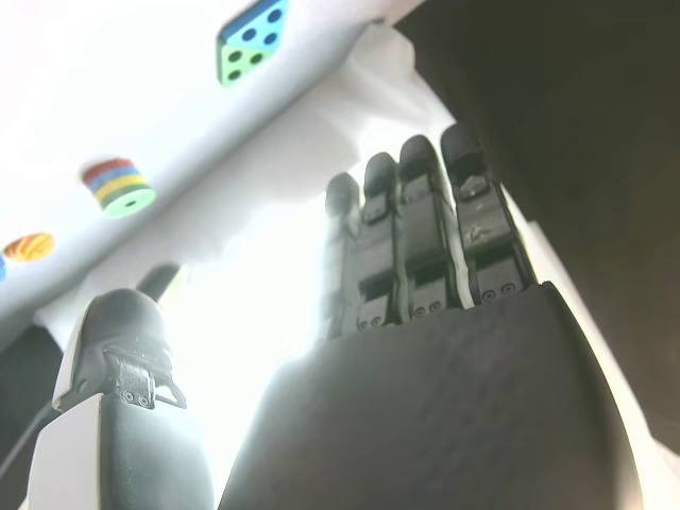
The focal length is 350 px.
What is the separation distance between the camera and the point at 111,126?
23.9 centimetres

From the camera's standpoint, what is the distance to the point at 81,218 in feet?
1.05

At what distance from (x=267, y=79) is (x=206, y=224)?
6.80 inches

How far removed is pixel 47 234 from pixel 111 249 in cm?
11.6

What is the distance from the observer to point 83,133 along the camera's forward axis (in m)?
0.23

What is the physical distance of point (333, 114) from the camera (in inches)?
13.66

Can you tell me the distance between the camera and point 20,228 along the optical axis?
0.28 m

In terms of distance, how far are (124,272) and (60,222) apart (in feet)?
0.40

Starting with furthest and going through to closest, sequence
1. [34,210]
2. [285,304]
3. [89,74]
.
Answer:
[285,304] → [34,210] → [89,74]

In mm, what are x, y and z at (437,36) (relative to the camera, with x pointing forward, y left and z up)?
(354, -74, 238)

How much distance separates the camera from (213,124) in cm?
31.5

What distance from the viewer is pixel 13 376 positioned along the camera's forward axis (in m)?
0.49

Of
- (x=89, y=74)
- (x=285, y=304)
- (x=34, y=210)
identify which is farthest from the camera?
(x=285, y=304)

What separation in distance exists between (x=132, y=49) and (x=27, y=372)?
1.746 ft

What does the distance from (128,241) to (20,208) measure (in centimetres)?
16.4

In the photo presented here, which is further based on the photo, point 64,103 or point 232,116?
point 232,116

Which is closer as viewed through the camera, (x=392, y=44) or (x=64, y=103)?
(x=64, y=103)

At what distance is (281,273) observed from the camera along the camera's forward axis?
37.7cm

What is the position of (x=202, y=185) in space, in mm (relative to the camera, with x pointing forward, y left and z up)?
(392, 181, 96)

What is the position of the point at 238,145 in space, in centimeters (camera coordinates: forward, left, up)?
(37.5, 13.4, 13.5)

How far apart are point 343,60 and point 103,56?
22.0cm

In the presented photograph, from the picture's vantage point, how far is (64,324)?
1.401 feet

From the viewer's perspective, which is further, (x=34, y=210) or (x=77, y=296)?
(x=77, y=296)
